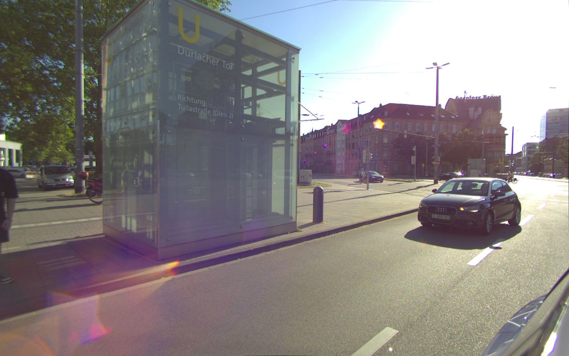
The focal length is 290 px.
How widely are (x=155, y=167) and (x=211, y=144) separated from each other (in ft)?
3.46

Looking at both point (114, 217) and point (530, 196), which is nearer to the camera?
point (114, 217)

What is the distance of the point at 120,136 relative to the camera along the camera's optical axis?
19.0 ft

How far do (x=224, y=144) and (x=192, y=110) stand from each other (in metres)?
0.85

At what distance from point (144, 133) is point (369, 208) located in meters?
8.65

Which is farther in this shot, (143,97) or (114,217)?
(114,217)

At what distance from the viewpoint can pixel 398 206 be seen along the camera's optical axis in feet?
39.7

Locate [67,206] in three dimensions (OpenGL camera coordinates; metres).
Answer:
(-7.52, -1.10, -10.38)

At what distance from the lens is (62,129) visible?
55.1 feet

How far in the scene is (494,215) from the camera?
746cm

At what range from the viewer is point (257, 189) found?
20.1 ft

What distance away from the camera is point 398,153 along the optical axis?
79.8m

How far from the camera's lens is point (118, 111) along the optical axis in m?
5.76

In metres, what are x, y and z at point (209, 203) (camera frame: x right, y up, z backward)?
(-1.27, -0.50, -5.26)

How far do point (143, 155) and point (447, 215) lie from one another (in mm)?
7217

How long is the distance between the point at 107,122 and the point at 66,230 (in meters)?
3.07

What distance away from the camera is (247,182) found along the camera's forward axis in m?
5.89

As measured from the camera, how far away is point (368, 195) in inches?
715

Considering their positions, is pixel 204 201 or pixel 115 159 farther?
pixel 115 159

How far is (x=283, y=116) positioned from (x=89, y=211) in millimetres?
7442

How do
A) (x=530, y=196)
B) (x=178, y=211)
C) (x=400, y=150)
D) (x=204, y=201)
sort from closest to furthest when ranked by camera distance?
(x=178, y=211), (x=204, y=201), (x=530, y=196), (x=400, y=150)

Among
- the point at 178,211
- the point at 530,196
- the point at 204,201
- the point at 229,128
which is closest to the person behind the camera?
the point at 178,211

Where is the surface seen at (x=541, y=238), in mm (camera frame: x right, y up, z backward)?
(5980, -1400, -6749)
